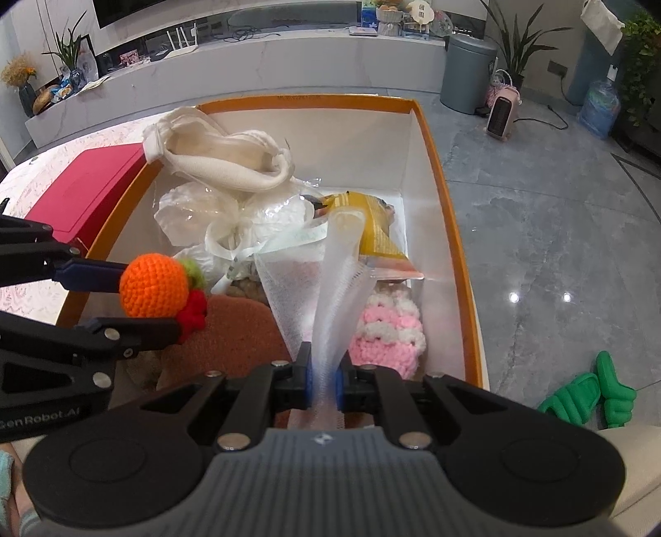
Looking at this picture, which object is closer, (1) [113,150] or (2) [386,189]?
(1) [113,150]

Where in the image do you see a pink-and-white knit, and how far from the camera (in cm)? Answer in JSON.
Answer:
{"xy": [386, 331], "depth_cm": 18.0}

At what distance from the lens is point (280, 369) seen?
0.308 feet

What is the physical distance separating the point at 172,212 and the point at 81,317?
0.288 ft

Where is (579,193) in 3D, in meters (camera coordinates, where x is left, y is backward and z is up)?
(-1.060, -0.947, 0.354)

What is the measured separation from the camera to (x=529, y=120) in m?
1.282

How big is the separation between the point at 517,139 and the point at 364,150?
1.341m

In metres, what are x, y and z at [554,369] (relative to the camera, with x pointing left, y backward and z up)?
(-0.561, -0.591, -0.226)

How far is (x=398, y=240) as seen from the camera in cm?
28.0

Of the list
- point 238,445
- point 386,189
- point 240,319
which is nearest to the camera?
point 238,445

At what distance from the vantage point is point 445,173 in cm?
99.8

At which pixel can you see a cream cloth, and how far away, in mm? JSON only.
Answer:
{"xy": [223, 158], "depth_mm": 178}

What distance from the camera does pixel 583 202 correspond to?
0.920 meters

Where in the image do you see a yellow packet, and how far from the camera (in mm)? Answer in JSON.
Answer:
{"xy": [373, 231], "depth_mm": 211}

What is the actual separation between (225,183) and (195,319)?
0.271ft

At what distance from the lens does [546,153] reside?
3.610 feet

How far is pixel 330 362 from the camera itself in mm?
107

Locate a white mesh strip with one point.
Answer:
(336, 297)

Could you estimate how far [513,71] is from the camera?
1.184m

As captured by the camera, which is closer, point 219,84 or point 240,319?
point 240,319

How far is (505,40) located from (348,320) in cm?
188.8
